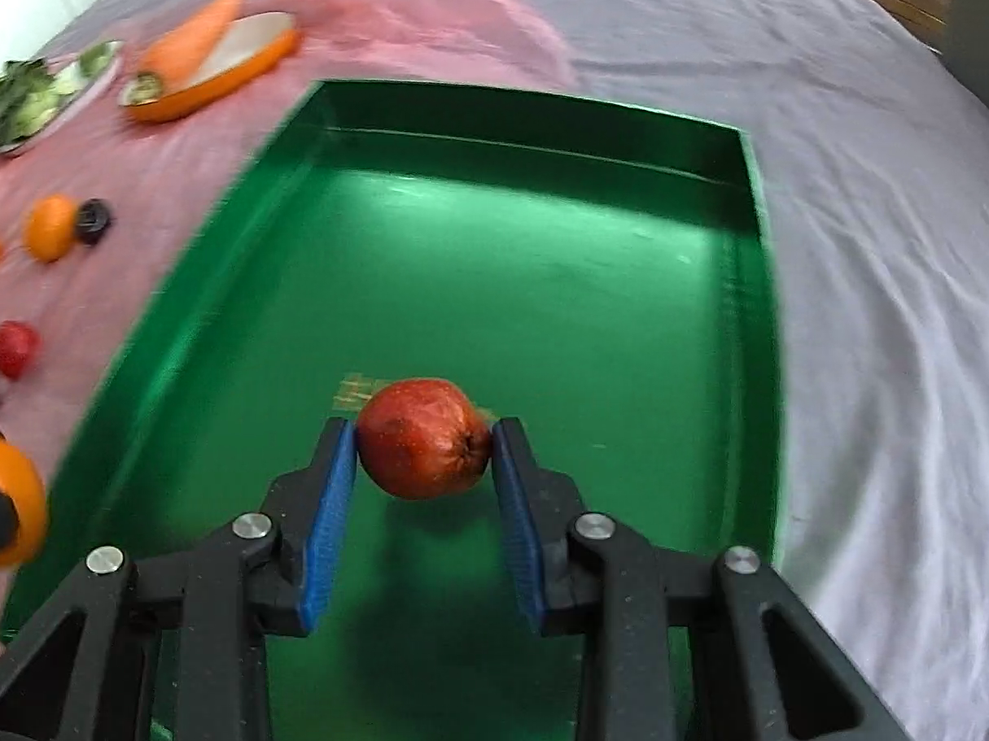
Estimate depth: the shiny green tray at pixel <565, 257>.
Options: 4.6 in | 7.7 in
7.7 in
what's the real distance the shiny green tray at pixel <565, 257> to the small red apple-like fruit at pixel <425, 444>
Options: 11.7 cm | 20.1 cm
11.7 cm
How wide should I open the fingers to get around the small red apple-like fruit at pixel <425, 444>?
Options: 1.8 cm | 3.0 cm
3.0 cm
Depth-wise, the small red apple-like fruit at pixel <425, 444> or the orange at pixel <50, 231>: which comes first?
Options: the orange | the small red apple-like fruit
the small red apple-like fruit
